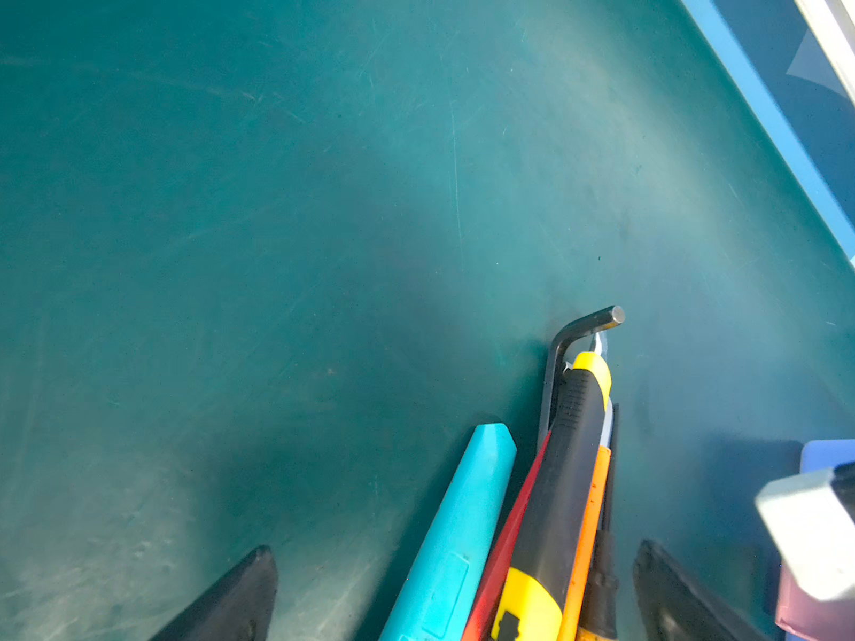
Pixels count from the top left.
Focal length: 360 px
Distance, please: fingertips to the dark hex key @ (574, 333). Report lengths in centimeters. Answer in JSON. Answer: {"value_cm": 12.0}
